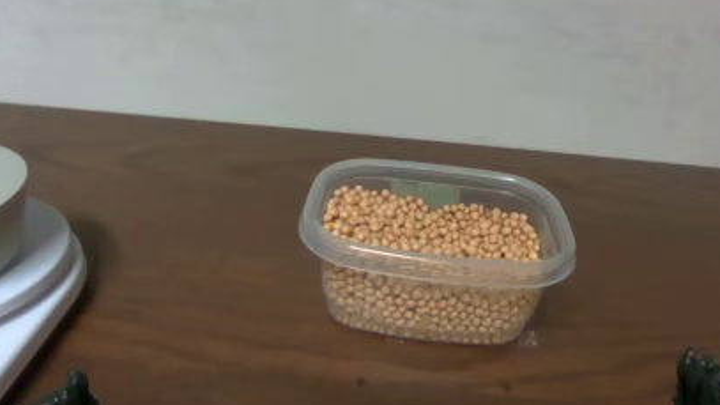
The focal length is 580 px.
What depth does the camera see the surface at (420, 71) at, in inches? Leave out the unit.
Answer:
23.1
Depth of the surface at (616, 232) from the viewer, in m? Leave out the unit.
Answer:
0.480
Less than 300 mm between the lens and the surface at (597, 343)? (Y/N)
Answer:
N.
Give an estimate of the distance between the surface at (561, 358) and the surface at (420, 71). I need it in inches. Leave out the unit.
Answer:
13.3
